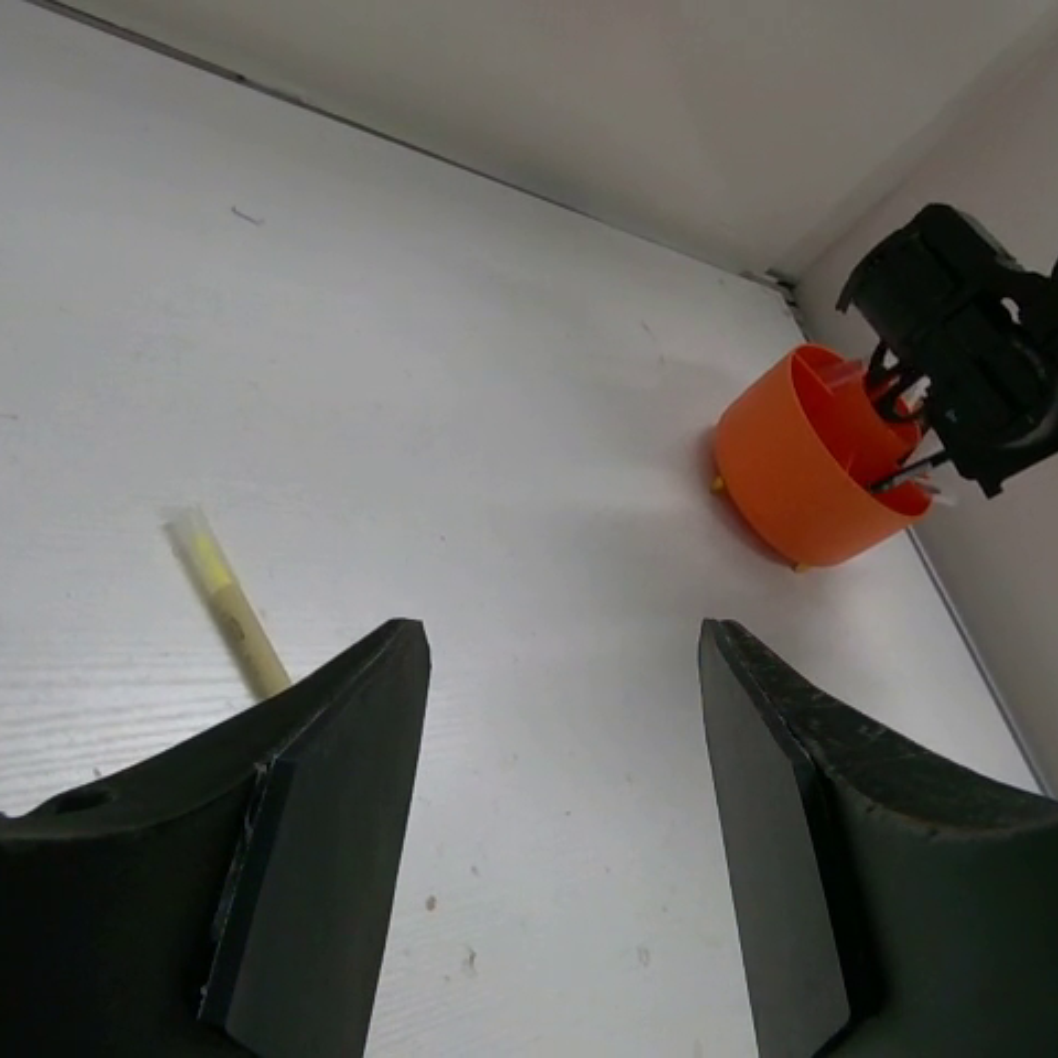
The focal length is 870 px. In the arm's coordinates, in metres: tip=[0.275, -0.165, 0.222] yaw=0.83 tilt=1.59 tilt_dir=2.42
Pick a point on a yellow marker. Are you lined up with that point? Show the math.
Yellow marker: pixel (230, 600)
Where the gripper would land if lowered vertically: (189, 935)
Error right in the image ≈ -0.022 m, after correcting for the viewing angle (in raw pixels, the point is right of the landing spot)
Error up in the image ≈ 0.125 m
Image right, in the arm's axes = (cos(yaw), sin(yaw)) = (cos(0.83), sin(0.83)) = (0.675, 0.738)
Image up, in the arm's axes = (-sin(yaw), cos(yaw)) = (-0.738, 0.675)
Move = error right × image right + error up × image up = -0.022 × (0.675, 0.738) + 0.125 × (-0.738, 0.675) = (-0.107, 0.068) m
Goal = tip + move = (0.275, -0.165) + (-0.107, 0.068) = (0.168, -0.097) m
Length of the move = √((-0.107)² + 0.068²) = 0.127 m
Lined up (within 0.02 m)? 0.127 ≥ 0.02, so no
